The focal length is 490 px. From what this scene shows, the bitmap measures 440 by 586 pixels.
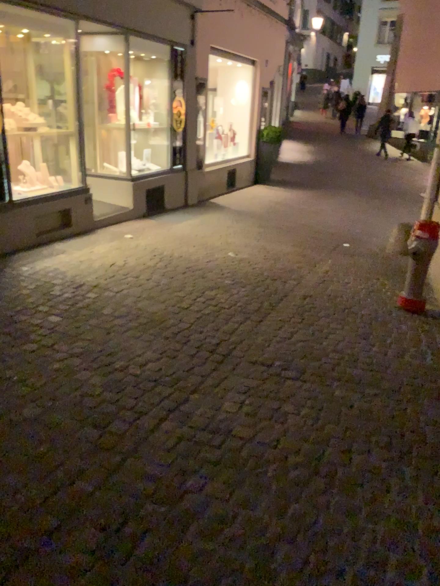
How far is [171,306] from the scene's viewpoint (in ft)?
12.9

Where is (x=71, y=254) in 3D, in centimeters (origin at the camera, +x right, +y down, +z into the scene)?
(-150, -33, 498)

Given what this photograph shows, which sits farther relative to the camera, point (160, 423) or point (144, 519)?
point (160, 423)

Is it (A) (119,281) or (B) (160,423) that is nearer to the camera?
(B) (160,423)

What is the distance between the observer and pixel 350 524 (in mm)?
1780

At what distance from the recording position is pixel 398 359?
3221 mm

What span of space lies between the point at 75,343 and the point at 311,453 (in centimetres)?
166

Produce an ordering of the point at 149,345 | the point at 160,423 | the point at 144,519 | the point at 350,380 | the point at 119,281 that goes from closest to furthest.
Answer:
the point at 144,519
the point at 160,423
the point at 350,380
the point at 149,345
the point at 119,281

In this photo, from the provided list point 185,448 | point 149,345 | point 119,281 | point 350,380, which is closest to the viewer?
point 185,448

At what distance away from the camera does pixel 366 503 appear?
6.20 feet

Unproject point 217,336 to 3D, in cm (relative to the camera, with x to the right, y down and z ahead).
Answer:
(-1, 35, 346)

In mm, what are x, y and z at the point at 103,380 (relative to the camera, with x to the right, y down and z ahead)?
(-646, 521, 2732)

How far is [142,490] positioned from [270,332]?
187cm

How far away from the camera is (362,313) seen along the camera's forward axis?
13.3ft

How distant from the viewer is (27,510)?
1794 millimetres

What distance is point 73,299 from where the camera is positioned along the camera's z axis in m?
3.82

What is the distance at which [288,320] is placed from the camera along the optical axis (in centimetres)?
384

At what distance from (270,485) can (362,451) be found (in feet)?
1.68

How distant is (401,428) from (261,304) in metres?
1.89

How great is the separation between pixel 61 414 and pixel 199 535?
0.99m

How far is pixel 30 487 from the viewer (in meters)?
1.90

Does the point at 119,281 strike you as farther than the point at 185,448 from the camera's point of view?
Yes

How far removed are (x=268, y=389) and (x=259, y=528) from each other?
1.09 m
